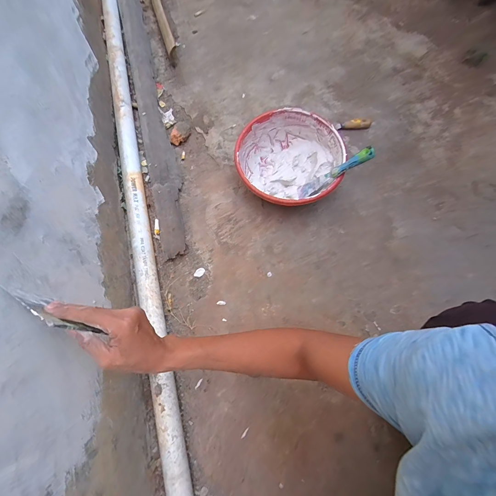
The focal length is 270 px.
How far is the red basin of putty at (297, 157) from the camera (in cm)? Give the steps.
Edges: (234, 157), (346, 157)
Real size ≈ 28.4 cm
Size in the image = 346 - 234 = 112 px
Distance from the camera = focal length × real size / size in the image = 270 × 28.4 / 112 = 68.5 cm
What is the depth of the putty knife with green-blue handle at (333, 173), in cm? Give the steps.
Edges: (298, 196), (374, 149)
Real size ≈ 20.5 cm
Size in the image = √((374 - 298)² + (196 - 149)²) = 89 px
Distance from the camera = focal length × real size / size in the image = 270 × 20.5 / 89 = 62.2 cm
